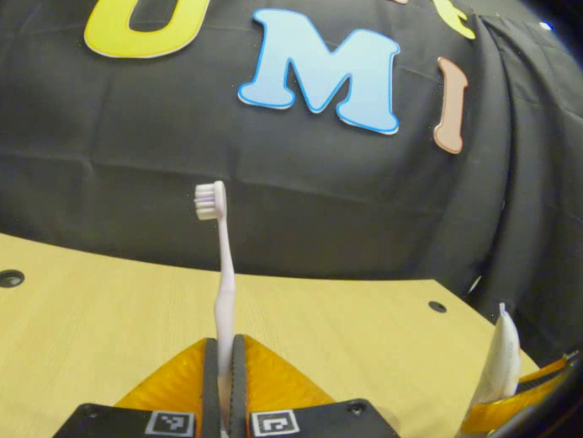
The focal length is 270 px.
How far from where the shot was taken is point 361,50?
0.532 meters

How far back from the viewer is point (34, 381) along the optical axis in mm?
133

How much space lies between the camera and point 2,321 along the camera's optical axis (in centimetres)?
17.4

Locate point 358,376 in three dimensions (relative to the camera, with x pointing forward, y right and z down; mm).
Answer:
(323, 116, 253)

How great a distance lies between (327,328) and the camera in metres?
0.427

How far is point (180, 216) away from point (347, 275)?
46.5cm

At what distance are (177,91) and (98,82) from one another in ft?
0.581

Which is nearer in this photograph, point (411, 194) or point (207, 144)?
point (207, 144)

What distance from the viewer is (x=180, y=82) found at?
0.441 m

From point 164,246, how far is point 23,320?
35.2 centimetres

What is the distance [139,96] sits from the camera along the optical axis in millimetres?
421

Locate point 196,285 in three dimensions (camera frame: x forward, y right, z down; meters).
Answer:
(0.455, -0.168, 0.139)

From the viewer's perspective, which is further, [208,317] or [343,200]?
[343,200]

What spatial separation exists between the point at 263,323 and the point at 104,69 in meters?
0.637

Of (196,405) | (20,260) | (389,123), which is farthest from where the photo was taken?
(389,123)

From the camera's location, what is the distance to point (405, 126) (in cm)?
59.5

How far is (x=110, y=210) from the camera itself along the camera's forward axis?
18.39 inches
